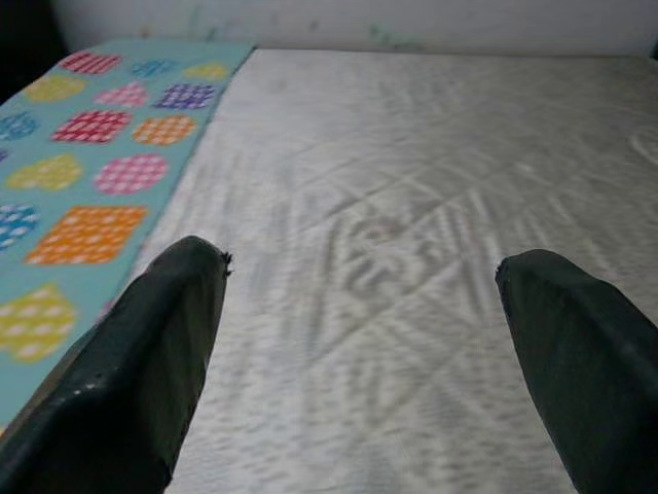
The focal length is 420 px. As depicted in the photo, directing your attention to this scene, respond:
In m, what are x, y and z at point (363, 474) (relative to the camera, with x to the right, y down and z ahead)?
(0.030, 0.206, 0.374)

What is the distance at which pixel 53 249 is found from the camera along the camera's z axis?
0.60m

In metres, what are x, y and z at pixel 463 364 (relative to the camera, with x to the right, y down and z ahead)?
(0.146, 0.132, 0.458)

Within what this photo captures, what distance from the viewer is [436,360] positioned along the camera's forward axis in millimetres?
461

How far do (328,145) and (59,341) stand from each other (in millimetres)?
555

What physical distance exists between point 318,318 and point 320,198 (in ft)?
0.82

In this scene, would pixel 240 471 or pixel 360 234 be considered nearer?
pixel 240 471

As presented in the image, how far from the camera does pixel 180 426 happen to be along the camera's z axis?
76 mm

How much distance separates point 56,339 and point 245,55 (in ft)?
3.21

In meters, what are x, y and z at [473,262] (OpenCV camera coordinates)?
(0.199, 0.025, 0.579)

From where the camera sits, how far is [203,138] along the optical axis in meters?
0.84

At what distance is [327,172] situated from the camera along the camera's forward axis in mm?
748

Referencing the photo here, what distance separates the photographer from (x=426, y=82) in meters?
1.08

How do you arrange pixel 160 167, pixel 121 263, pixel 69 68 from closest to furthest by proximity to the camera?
pixel 121 263, pixel 160 167, pixel 69 68

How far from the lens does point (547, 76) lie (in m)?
1.13

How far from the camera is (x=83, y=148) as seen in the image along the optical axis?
0.81 m

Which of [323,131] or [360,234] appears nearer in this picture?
[360,234]

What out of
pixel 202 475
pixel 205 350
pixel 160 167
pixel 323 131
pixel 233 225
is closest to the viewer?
pixel 205 350

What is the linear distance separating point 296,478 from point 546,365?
0.35 meters

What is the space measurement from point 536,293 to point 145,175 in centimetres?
76.6

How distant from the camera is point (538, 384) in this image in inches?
3.39

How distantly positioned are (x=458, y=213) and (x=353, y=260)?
20.5 centimetres

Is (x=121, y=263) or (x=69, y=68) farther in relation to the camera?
(x=69, y=68)
